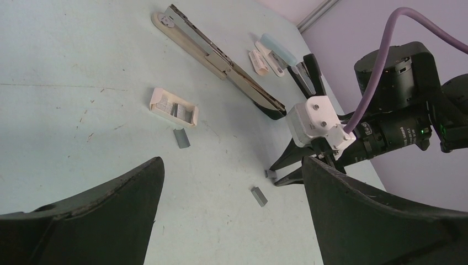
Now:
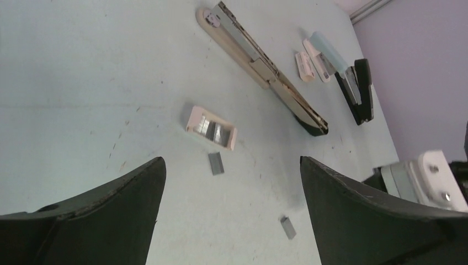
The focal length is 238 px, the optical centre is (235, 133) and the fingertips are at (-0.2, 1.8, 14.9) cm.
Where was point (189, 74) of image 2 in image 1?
[149, 64]
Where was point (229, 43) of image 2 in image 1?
[185, 41]
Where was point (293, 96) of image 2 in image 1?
[250, 84]
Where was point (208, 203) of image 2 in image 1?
[177, 172]
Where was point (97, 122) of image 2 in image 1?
[63, 99]
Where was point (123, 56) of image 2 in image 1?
[84, 47]
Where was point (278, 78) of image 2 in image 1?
[233, 68]
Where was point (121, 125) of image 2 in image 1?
[86, 102]
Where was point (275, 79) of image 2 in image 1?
[230, 69]
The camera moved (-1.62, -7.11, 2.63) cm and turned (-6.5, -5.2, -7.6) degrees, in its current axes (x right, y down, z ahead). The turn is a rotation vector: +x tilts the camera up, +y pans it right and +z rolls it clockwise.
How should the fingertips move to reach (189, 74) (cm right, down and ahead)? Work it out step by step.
Match in image 1: (149, 64)
Lens distortion: small
Corrected for the turn = (149, 64) rotated by (6.5, 5.2, 7.6) degrees = (181, 26)
Parallax in y = 26 − 74 = -48 px
Pixels from centre = 26 − 133 = -107 px
Depth = (focal length × move down − pixels from centre × move ahead) / parallax = (238 × (-7.11) − (-107) × 2.63) / (-48) = (-1692.18 − (-281.41)) / (-48) = -1410.77 / (-48) = 29.4 cm
Right of the camera = (x − centre x) × depth / focal length = (189 − 235) × 29.4 / 238 = -5.7 cm
Down from the camera = (y − centre y) × depth / focal length = (74 − 133) × 29.4 / 238 = -7.3 cm
Offset = (right, down, depth) − fingertips = (-5.7, -7.3, 29.4) − (-0.2, 1.8, 14.9) = (-5.5, -9.1, 14.5) cm
If I closed now, would that point be between the fingertips? no
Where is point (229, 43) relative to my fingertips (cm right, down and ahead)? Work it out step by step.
Match in image 1: (185, 41)
Lens distortion: small
Corrected for the turn = (185, 41) rotated by (6.5, 5.2, 7.6) degrees = (220, 5)
Parallax in y = 5 − 43 = -38 px
Pixels from centre = 5 − 133 = -128 px
Depth = (focal length × move down − pixels from centre × move ahead) / parallax = (238 × (-7.11) − (-128) × 2.63) / (-38) = (-1692.18 − (-336.64)) / (-38) = -1355.54 / (-38) = 35.7 cm
Right of the camera = (x − centre x) × depth / focal length = (229 − 235) × 35.7 / 238 = -0.9 cm
Down from the camera = (y − centre y) × depth / focal length = (43 − 133) × 35.7 / 238 = -13.5 cm
Offset = (right, down, depth) − fingertips = (-0.9, -13.5, 35.7) − (-0.2, 1.8, 14.9) = (-0.7, -15.3, 20.8) cm
If I closed now, would that point be between the fingertips? no
